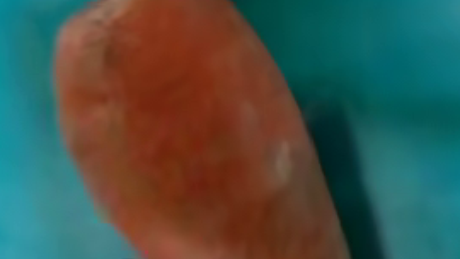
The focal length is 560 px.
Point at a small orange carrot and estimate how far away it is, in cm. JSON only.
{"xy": [212, 179], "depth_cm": 6.5}
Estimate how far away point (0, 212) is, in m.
0.101
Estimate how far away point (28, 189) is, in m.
0.099
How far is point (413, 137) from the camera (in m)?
0.090
